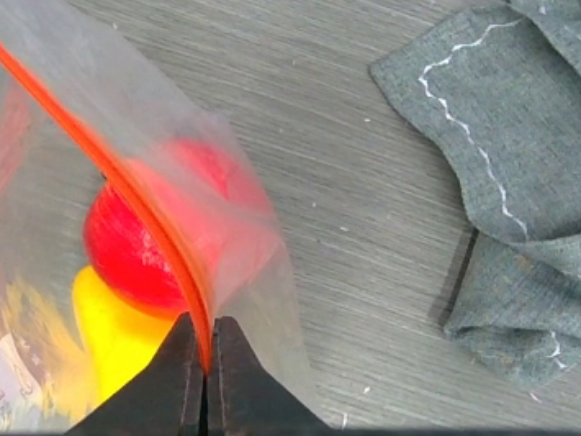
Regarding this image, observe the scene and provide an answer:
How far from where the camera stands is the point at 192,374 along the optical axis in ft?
0.334

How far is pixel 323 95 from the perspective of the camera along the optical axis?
38.0 centimetres

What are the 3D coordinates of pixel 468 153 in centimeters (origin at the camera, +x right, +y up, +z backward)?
(9.6, 3.5, -36.5)

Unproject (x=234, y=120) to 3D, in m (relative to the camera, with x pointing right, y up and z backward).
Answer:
(-0.032, 0.056, -0.371)

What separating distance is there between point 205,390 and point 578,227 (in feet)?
1.016

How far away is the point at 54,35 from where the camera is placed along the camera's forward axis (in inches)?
14.01

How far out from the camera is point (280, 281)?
0.363 m

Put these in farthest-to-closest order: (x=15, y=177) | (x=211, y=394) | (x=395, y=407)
(x=395, y=407) > (x=15, y=177) > (x=211, y=394)

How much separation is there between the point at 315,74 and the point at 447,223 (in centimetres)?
11.5

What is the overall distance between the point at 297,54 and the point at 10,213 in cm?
18.6

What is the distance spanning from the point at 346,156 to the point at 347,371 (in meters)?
0.122

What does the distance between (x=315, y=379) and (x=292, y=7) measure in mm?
214

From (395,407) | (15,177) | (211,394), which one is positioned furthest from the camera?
(395,407)

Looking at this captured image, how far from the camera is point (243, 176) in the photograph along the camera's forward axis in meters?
0.366

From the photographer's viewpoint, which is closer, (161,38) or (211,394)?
(211,394)

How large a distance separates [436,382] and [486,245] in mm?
82

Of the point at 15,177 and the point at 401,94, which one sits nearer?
the point at 15,177

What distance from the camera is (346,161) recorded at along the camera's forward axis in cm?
37.7

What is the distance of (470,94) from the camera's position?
1.259 feet

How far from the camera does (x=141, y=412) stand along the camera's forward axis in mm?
85

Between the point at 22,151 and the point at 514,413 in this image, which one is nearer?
the point at 22,151

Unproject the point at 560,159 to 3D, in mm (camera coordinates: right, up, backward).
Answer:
(146, 31, -369)

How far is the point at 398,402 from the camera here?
1.202ft
